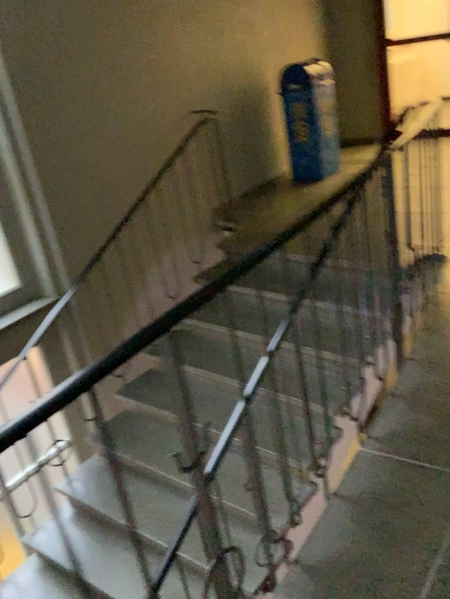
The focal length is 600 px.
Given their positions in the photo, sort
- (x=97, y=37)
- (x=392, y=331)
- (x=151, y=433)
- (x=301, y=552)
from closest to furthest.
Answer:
(x=301, y=552), (x=392, y=331), (x=151, y=433), (x=97, y=37)

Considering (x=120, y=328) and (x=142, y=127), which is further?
(x=142, y=127)

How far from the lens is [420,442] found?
211 cm

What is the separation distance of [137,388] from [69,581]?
4.03 ft

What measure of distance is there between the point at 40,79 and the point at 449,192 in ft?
10.1

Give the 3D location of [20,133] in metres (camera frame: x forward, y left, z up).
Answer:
(3.77, 1.28, 1.04)

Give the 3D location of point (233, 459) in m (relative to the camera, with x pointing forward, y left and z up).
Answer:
(2.90, -0.04, -0.77)

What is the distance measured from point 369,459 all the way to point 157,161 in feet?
11.0

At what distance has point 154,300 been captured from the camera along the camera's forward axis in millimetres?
4441

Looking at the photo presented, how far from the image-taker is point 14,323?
13.1 ft

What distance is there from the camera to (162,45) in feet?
15.5

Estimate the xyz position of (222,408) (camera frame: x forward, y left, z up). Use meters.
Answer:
(3.45, 0.02, -0.63)

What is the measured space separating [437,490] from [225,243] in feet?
10.1

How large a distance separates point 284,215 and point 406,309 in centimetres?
207

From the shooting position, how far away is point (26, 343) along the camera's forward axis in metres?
3.98

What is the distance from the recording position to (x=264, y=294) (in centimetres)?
398

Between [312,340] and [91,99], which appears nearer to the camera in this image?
[312,340]

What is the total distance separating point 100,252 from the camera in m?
4.37

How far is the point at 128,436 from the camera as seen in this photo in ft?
13.0

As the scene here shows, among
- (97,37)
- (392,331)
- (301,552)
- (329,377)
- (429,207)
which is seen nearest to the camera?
(301,552)

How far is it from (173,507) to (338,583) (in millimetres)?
1859

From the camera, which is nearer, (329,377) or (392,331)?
(392,331)

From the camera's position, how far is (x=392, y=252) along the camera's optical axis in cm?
280
